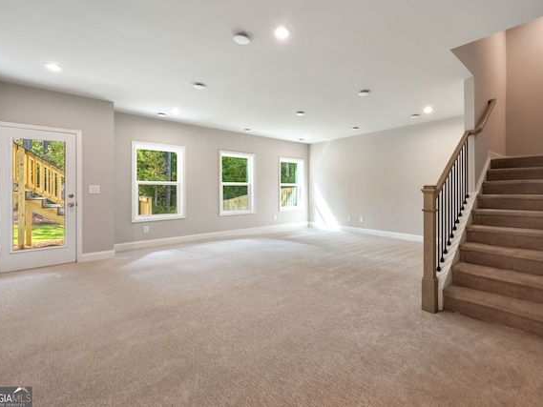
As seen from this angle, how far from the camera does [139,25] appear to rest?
254 cm

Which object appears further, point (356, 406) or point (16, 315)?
point (16, 315)

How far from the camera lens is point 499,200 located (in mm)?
3262

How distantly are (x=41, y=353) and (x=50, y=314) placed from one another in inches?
29.9

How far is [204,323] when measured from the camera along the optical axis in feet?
7.75

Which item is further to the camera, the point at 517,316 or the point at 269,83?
the point at 269,83

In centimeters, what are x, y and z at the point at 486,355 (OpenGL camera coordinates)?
(144, -102, -183)

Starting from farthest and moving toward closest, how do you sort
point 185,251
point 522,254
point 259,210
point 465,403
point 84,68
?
point 259,210 > point 185,251 > point 84,68 > point 522,254 > point 465,403

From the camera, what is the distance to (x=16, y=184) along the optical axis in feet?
12.9

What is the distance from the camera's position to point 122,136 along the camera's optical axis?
5.37m

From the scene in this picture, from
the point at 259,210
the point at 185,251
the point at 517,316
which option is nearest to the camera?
the point at 517,316

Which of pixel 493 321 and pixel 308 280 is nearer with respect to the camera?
pixel 493 321

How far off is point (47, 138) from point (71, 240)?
157 cm

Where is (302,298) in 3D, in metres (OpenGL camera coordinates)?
(0.33, -0.99, -2.87)

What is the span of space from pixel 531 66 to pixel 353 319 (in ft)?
17.0

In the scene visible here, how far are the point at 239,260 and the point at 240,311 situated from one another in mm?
1868

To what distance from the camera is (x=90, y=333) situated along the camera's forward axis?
2.23 meters

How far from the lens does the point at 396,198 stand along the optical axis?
649cm

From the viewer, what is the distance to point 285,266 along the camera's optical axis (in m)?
4.10

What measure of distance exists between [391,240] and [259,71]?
461cm

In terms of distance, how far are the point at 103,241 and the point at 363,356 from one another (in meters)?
4.44

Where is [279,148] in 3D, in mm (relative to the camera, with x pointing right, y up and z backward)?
(223, 1580, -7916)

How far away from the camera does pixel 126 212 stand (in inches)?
213
